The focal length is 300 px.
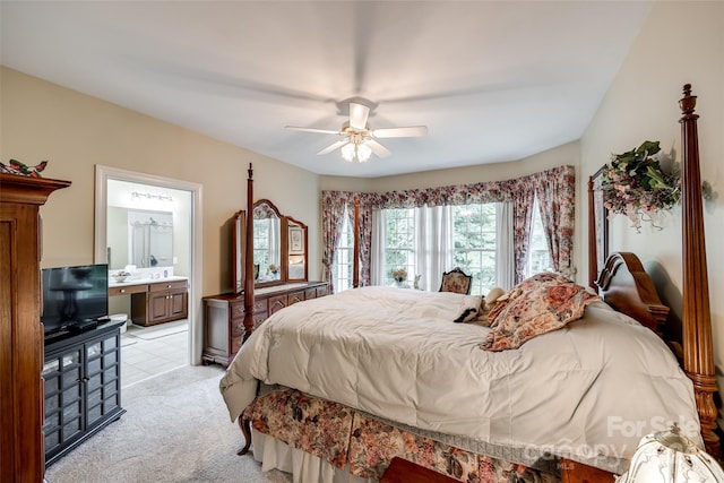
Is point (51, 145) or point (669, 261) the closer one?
point (669, 261)

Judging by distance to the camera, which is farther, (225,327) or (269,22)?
(225,327)

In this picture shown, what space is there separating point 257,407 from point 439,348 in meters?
1.30

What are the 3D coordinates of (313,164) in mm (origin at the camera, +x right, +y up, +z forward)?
(-789, 1263, 4977)

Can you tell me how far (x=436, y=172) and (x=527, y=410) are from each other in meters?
4.47

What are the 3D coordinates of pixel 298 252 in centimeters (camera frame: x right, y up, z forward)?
(-107, -19, 508)

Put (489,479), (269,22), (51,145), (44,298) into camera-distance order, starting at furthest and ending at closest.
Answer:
(51,145) > (44,298) > (269,22) > (489,479)

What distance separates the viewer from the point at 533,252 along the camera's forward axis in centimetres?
444

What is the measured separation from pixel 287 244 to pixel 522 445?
13.6ft

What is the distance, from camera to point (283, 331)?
1961 mm

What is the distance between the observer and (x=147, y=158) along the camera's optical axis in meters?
3.16

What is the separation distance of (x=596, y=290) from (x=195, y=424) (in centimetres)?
366

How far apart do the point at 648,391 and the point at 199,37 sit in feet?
9.51

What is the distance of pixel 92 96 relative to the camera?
2.73m

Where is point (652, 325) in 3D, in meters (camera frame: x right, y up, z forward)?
(1.36, -0.39, 1.43)

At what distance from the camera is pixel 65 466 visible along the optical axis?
2012mm

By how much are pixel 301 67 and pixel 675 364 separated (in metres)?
2.60

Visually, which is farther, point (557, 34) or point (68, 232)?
point (68, 232)

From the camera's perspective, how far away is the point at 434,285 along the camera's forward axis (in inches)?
207

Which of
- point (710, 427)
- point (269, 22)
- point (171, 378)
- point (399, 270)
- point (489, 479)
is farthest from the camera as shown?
point (399, 270)

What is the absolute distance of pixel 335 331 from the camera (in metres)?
1.83

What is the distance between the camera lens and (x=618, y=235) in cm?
236

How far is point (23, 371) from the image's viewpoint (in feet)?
3.25
